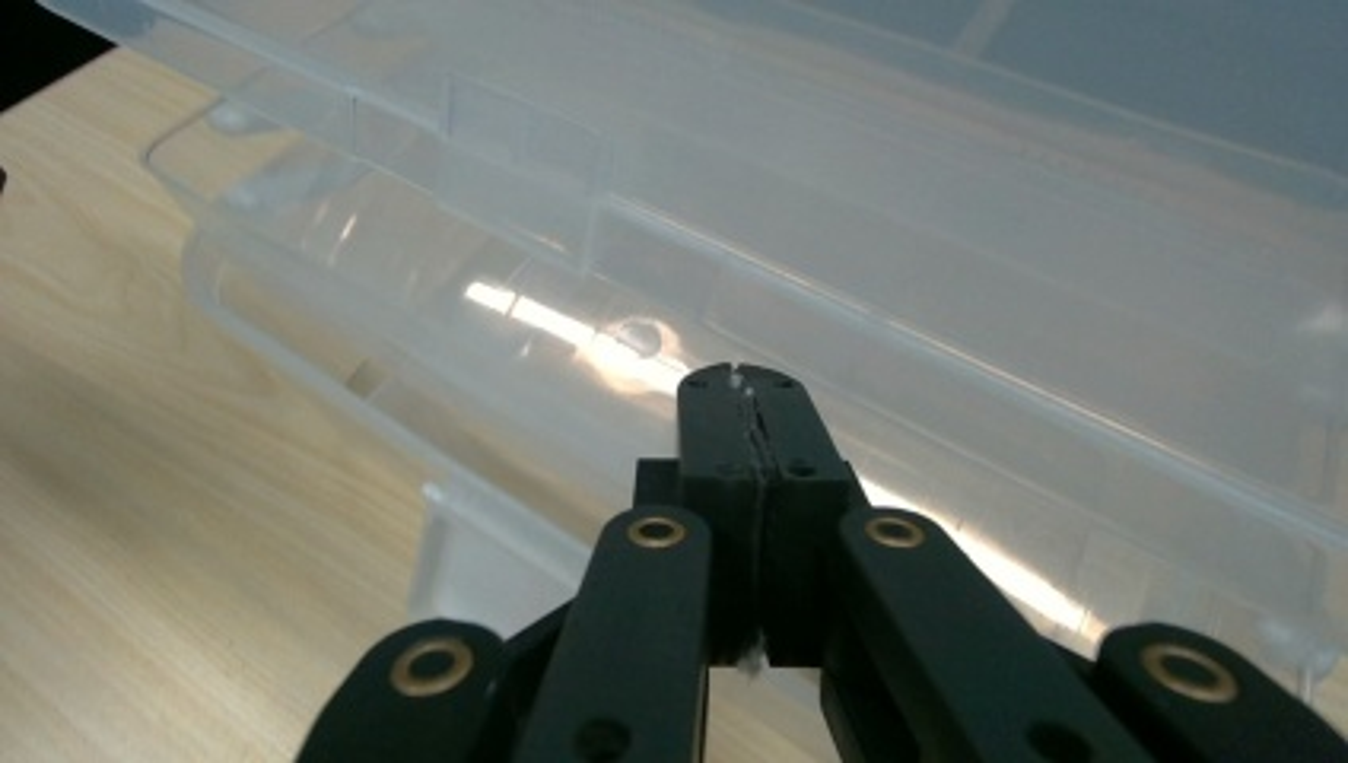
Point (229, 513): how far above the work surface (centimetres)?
0.0

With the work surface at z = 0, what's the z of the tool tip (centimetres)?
16.7

